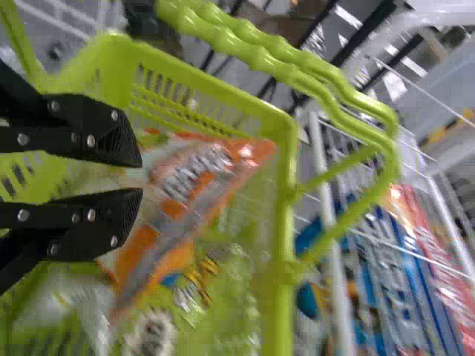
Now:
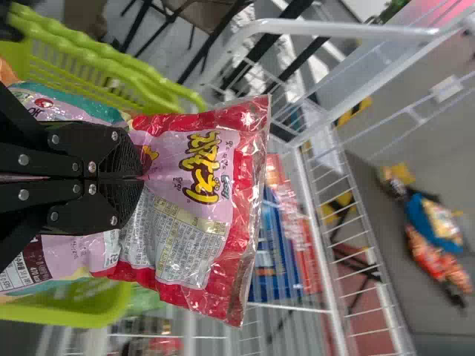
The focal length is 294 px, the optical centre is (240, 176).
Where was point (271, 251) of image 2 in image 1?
[423, 323]
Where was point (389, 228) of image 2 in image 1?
out of view
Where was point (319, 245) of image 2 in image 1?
out of view
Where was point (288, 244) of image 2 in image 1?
[446, 314]
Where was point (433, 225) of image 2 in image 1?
out of view
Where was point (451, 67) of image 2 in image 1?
out of view
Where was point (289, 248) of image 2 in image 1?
[450, 321]
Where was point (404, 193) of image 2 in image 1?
out of view
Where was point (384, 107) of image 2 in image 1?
out of view
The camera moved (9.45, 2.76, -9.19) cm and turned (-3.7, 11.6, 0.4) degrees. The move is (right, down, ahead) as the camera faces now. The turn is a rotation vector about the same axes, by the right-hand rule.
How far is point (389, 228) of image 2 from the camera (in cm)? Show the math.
In image 1: out of view, so can't triangulate
Depth ≈ 121.2 cm
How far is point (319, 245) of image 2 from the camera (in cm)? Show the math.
In image 1: out of view, so can't triangulate
Depth ≈ 51.1 cm
